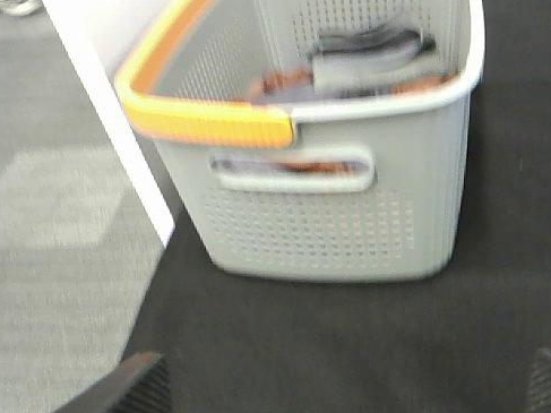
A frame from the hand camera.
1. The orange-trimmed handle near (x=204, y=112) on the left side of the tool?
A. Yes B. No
A
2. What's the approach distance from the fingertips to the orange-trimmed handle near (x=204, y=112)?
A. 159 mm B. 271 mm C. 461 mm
B
